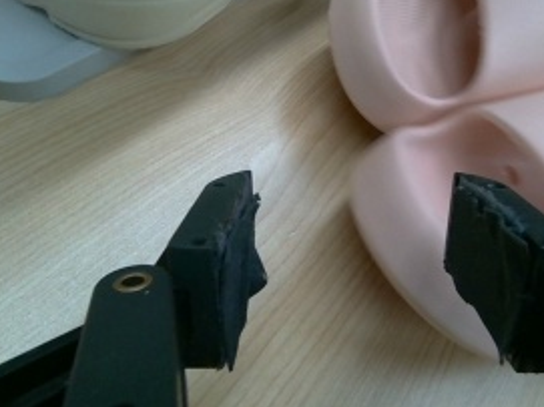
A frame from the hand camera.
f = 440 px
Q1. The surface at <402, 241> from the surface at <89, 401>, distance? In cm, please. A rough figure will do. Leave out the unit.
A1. 13

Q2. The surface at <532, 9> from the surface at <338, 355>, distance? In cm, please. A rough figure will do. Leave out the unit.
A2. 16

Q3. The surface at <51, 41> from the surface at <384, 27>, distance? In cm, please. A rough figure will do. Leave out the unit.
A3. 14

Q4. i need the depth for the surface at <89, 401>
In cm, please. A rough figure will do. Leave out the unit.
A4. 5

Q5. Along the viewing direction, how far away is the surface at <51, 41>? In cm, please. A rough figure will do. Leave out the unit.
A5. 18

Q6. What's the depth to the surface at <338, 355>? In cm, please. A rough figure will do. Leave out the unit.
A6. 17

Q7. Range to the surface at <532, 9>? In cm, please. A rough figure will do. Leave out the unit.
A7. 16

